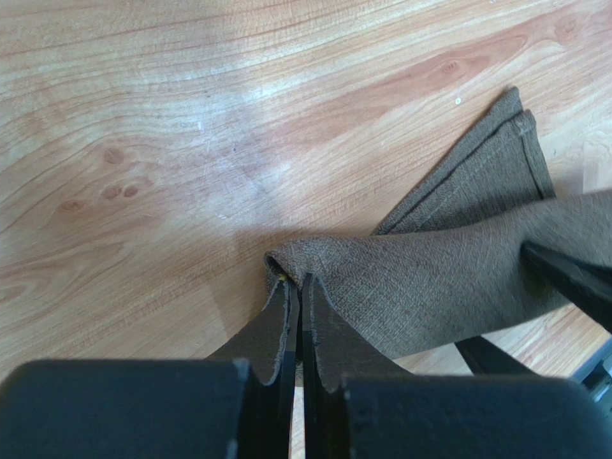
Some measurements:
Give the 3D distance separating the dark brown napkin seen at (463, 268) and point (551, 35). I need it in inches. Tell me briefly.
Close to 5.1 inches.
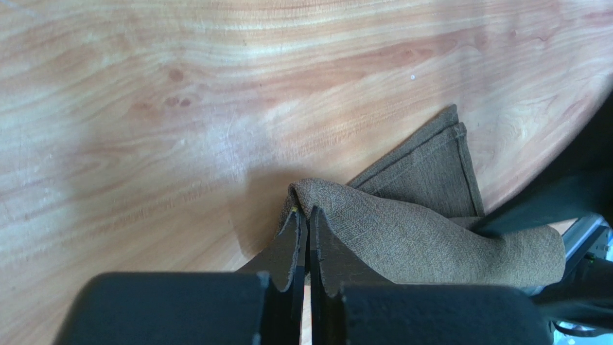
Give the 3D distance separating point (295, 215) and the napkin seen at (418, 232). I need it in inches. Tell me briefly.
Close to 3.3 inches.
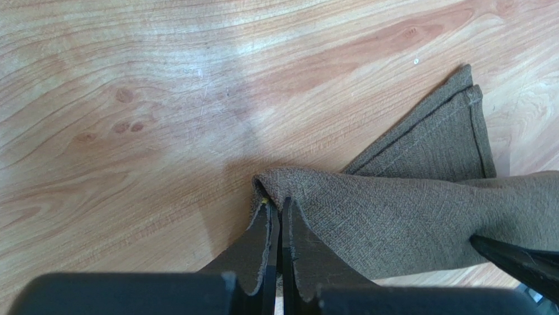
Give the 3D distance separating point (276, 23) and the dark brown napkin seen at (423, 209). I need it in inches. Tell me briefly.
Close to 4.6 inches.
